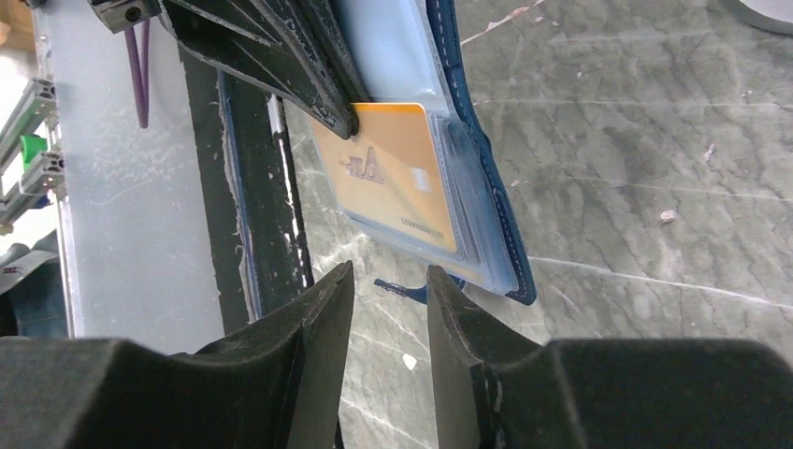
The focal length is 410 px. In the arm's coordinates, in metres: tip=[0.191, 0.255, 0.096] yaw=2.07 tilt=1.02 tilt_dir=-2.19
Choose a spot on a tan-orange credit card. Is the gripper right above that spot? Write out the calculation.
Tan-orange credit card: pixel (381, 164)
Spot straight below the gripper: (487, 257)
Gap right in the image ≈ -0.003 m
Gap up in the image ≈ 0.040 m
Image right, in the arm's axes = (cos(yaw), sin(yaw)) = (cos(2.07), sin(2.07)) = (-0.479, 0.878)
Image up, in the arm's axes = (-sin(yaw), cos(yaw)) = (-0.878, -0.479)
Move = gap right × image right + gap up × image up = -0.003 × (-0.479, 0.878) + 0.040 × (-0.878, -0.479) = (-0.034, -0.022) m
New position = tip + move = (0.191, 0.255) + (-0.034, -0.022) = (0.157, 0.233) m
Length of the move = √((-0.034)² + (-0.022)²) = 0.040 m
Lined up (within 0.02 m)? 0.040 ≥ 0.02, so no
